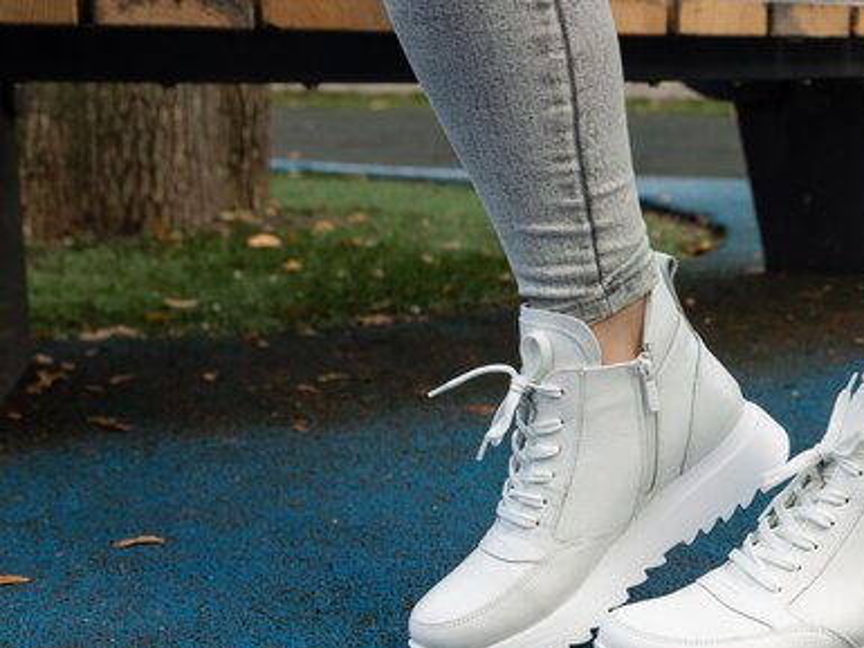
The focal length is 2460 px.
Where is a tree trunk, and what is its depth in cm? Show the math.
Location: (140, 158)
Endpoints: (21, 169), (268, 146)
Apparent size = sqrt((268 - 21)^2 + (169 - 146)^2) = 248 px
Real size: about 39.7 cm
Distance = focal length * real size / apparent size = 2460 * 39.7 / 248 = 393.8 cm
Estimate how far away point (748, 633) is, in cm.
155.3
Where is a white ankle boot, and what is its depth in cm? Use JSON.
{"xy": [833, 590], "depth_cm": 156.7}
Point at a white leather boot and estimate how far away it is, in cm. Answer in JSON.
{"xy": [595, 487], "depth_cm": 164.3}
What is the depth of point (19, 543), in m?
1.905
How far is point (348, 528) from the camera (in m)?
1.953
